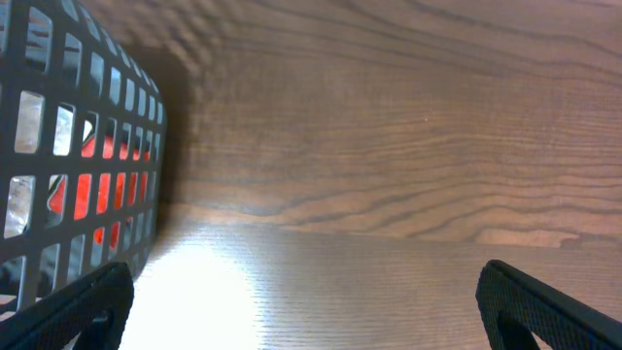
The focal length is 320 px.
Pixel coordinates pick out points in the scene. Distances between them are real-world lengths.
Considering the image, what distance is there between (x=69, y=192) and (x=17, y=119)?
0.051 metres

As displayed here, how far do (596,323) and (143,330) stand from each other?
395mm

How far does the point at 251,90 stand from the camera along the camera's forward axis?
34.8cm

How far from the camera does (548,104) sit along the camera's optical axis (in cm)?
36.1

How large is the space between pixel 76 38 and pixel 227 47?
0.203m

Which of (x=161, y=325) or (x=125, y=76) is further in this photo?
(x=161, y=325)

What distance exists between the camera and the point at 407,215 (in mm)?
354

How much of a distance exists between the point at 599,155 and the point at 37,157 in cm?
51.0

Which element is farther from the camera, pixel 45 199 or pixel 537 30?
pixel 537 30

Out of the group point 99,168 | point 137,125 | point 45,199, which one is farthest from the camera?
point 137,125

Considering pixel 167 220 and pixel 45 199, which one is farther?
pixel 167 220

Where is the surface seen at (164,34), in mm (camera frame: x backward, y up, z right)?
(-344, 153, -158)

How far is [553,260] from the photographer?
36.1 centimetres

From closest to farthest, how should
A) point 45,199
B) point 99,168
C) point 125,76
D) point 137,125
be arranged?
point 45,199
point 99,168
point 125,76
point 137,125

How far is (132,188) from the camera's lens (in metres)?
0.250

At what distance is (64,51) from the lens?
14.9cm

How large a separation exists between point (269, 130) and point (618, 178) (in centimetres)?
40.7

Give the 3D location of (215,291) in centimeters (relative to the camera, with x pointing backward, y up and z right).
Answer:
(-34.6, -12.9, -10.2)

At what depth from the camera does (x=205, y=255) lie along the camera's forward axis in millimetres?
345

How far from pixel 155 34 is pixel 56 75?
0.764 ft

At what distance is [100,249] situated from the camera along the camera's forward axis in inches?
8.10

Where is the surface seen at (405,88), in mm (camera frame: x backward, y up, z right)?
(-354, 95, 110)

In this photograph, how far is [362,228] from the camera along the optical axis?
0.352 meters
